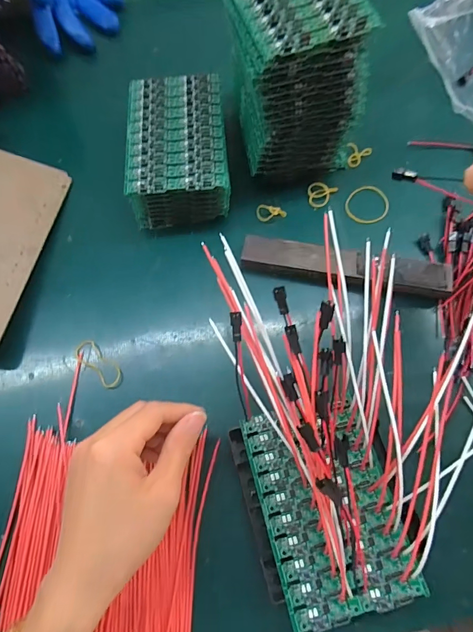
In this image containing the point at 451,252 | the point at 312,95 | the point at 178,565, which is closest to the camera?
the point at 178,565

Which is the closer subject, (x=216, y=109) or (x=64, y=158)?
(x=216, y=109)

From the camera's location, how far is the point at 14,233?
0.36 m

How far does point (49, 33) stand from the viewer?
465 millimetres

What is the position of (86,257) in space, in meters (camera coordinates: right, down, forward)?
(-0.149, -0.058, 0.379)

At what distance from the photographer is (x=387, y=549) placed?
0.26 m

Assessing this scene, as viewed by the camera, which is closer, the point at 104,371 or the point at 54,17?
the point at 104,371

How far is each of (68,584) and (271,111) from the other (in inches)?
13.76

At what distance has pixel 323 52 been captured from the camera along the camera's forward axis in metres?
0.28

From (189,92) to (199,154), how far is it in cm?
7.8

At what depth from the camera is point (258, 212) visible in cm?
38.7

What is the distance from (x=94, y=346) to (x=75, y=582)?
0.625ft

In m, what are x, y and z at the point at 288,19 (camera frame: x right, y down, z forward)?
(0.038, -0.217, 0.280)

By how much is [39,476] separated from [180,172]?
0.924 feet

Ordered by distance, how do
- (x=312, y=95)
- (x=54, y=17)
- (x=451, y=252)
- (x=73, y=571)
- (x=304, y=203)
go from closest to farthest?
(x=73, y=571), (x=312, y=95), (x=451, y=252), (x=304, y=203), (x=54, y=17)

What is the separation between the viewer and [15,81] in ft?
1.42

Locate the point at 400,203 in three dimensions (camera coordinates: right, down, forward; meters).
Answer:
(0.168, -0.115, 0.390)

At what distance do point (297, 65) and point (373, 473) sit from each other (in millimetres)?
307

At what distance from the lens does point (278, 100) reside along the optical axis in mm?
309

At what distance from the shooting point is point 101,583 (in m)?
0.20

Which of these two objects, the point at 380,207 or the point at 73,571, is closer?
the point at 73,571

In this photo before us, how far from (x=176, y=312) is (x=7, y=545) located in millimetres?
224

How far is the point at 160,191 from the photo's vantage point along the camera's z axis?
33.6 cm
